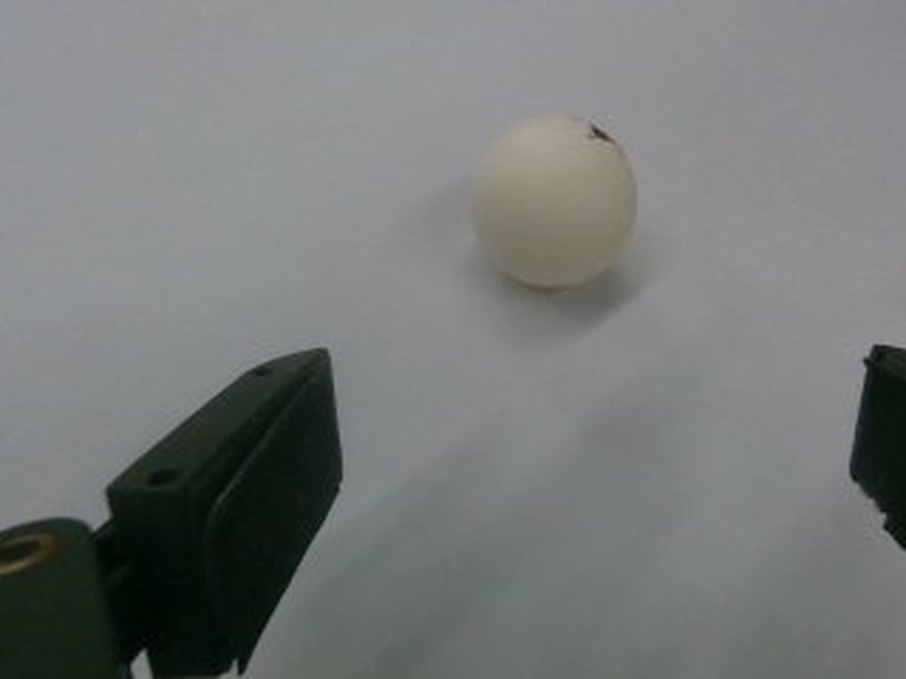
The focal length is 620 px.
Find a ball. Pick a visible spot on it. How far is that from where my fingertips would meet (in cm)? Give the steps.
Where the fingertips would meet: at (591, 375), depth ≈ 11.2 cm
Ball: at (553, 199), depth ≈ 13.0 cm
Forward = object depth − fingertip depth = 13.0 − 11.2 = 1.8 cm
Right of the fingertips ≈ -0.6 cm
Down from the fingertips ≈ -3.6 cm
Distance = √(forward² + right² + down²) = √(1.8² + (-0.6)² + (-3.6)²) = 4.1 cm
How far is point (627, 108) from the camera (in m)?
0.205
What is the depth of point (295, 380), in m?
0.074
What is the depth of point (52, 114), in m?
0.174
